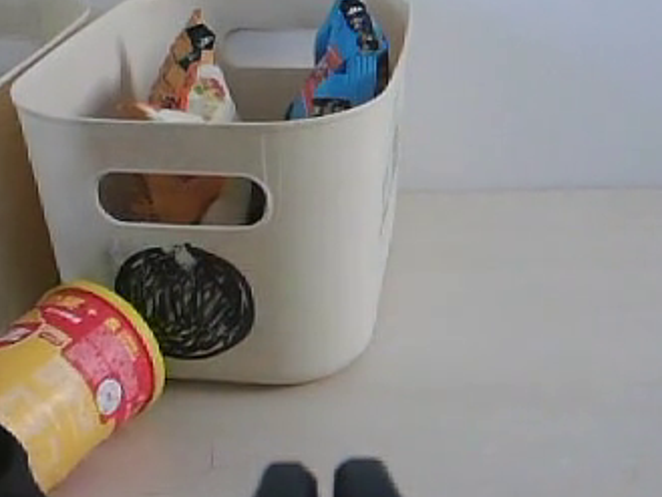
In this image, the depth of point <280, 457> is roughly 45 centimetres.
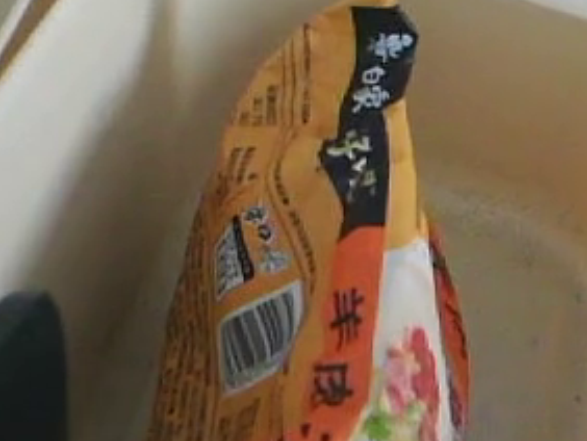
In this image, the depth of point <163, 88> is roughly 27 centimetres.
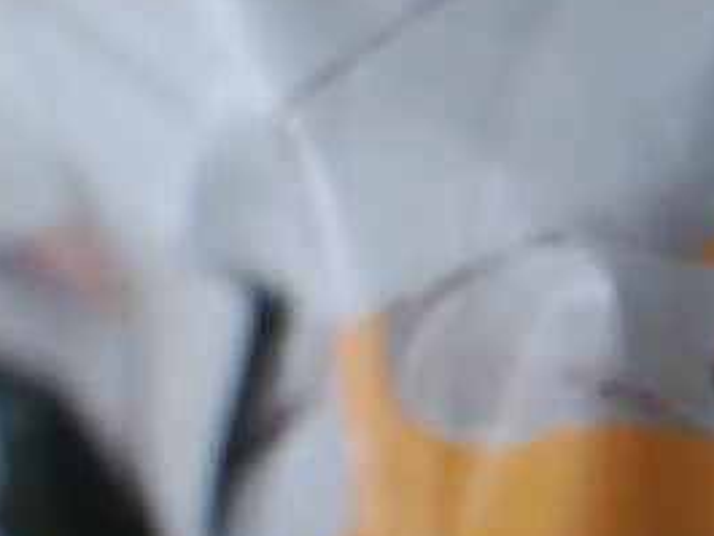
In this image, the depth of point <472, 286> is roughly 7 centimetres.
